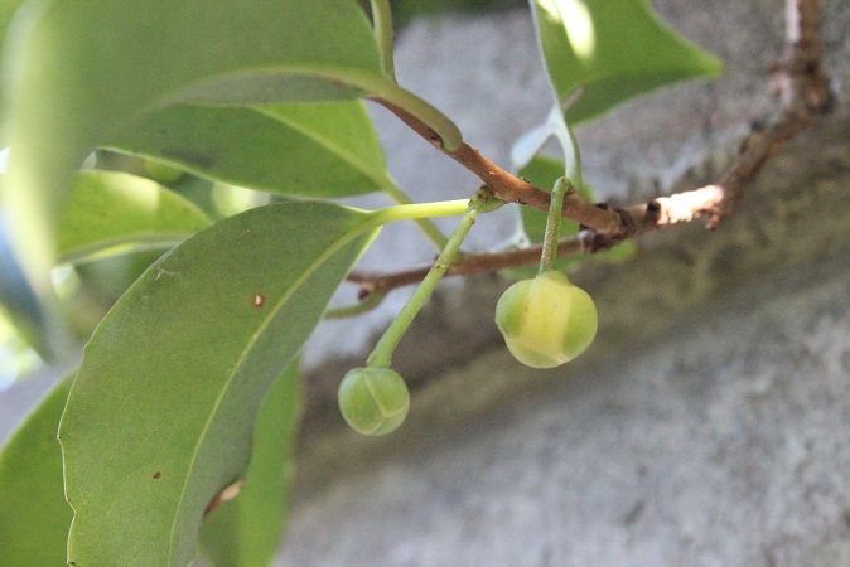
The brown branch at (x=513, y=182) has a width of 3 millimeters.
The true width of the round fruit at (x=546, y=320) is 10 millimeters.
From where the picture was taken, the green stem at (x=426, y=285) is about 147 millimeters away.
Taking its longest dimension, the green stem at (x=426, y=285) measures about 22 millimeters.
